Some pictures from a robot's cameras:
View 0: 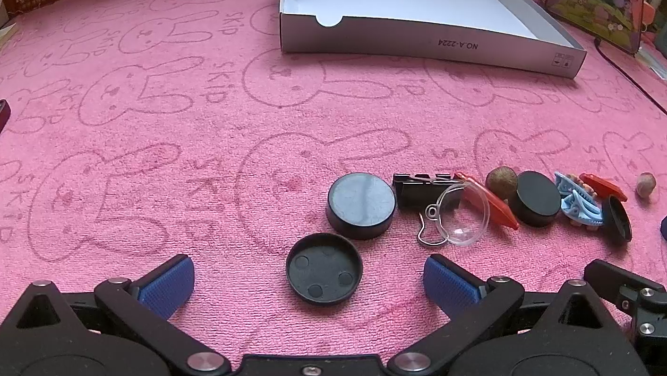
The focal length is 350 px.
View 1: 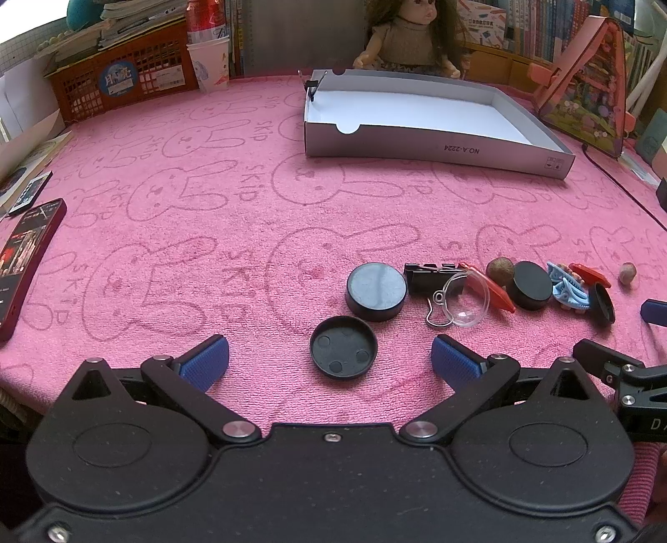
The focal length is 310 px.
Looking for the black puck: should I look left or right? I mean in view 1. right
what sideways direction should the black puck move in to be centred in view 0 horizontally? left
